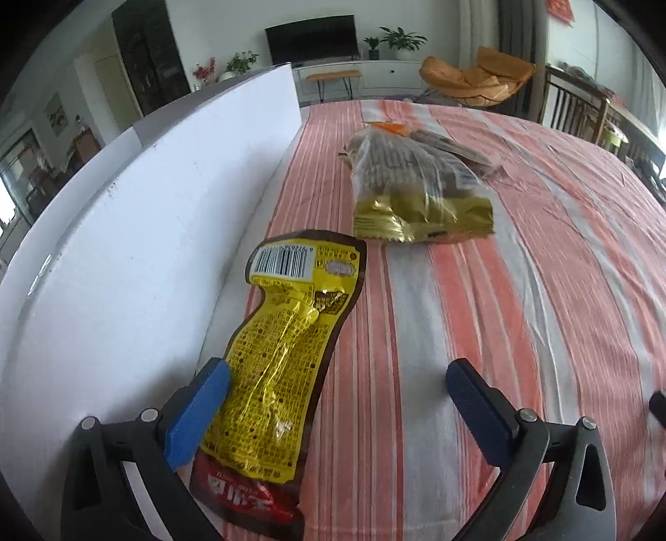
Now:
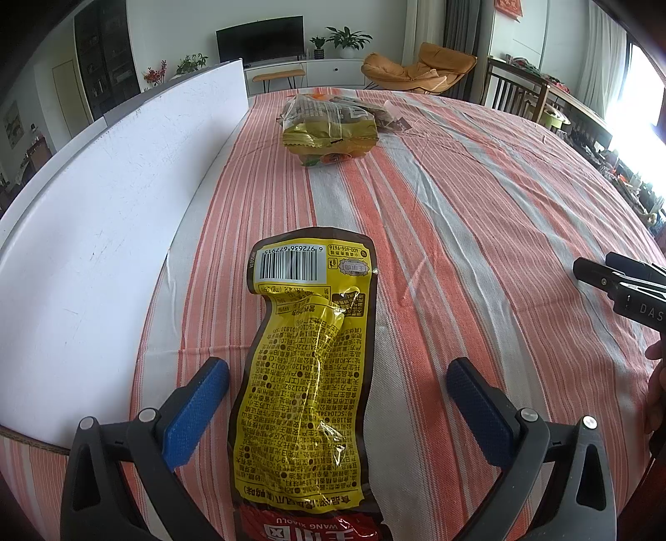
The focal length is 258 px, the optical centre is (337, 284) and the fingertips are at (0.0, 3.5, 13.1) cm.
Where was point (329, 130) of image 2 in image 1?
[425, 210]
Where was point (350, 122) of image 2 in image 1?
[455, 196]
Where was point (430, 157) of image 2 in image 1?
[534, 230]
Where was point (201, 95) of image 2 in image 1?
[247, 108]
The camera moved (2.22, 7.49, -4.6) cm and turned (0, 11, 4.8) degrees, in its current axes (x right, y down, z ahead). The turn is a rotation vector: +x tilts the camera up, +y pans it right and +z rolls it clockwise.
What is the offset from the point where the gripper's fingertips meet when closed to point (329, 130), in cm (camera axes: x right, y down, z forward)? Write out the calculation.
Same point in image 1: (425, 210)
Lens distortion: too large to triangulate
Estimated depth ~ 16.0 cm
Right of the camera ~ -0.6 cm
Down from the camera ~ -11.0 cm
From the fingertips = (right, down, depth) - fingertips = (-0.6, -11.0, 16.0) - (0.0, 3.5, 13.1) = (-0.6, -14.5, 2.9) cm
Would the fingertips close on that exact spot? no
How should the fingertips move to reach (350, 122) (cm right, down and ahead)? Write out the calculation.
Same point in image 1: (455, 196)
Lens distortion: too large to triangulate
Estimated depth ~ 16.2 cm
Right of the camera ~ 0.9 cm
Down from the camera ~ -11.9 cm
From the fingertips = (right, down, depth) - fingertips = (0.9, -11.9, 16.2) - (0.0, 3.5, 13.1) = (0.9, -15.4, 3.1) cm
Would the fingertips close on that exact spot? no
